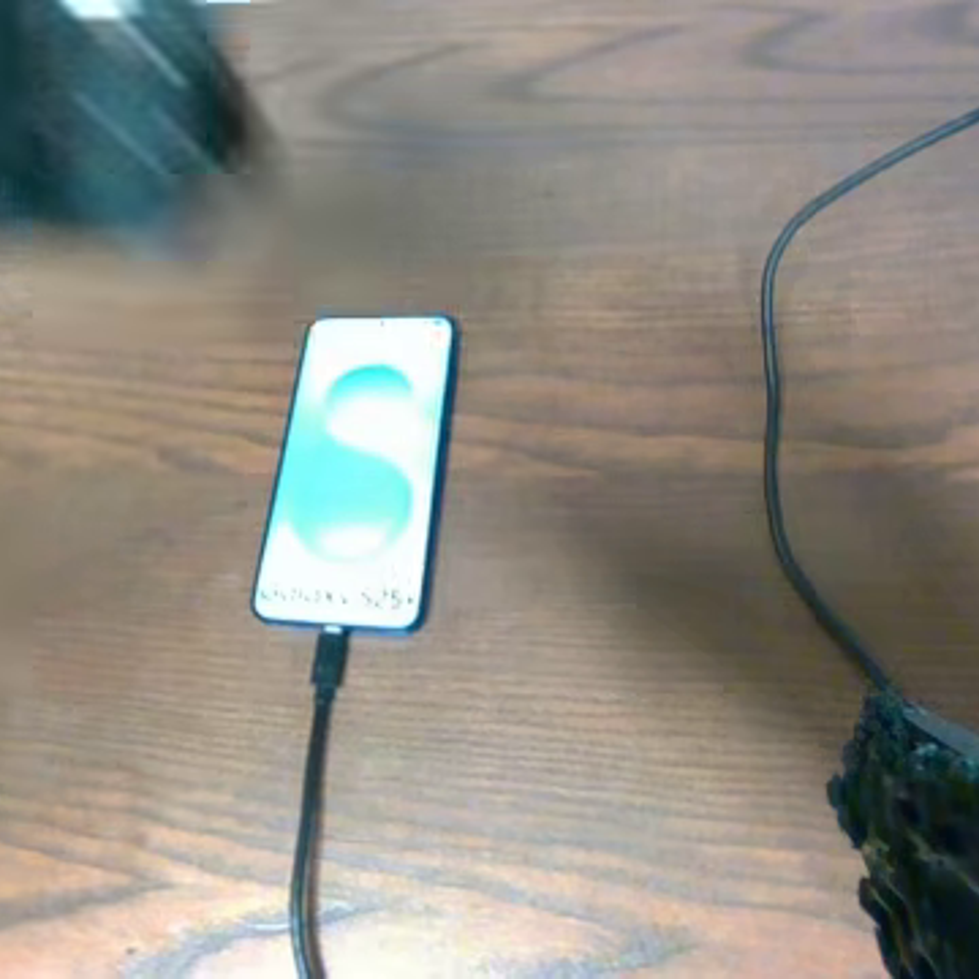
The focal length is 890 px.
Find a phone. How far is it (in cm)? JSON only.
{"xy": [346, 547], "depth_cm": 38.0}
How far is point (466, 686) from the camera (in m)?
0.35
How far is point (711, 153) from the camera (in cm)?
45.0
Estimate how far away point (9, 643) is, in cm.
39.9
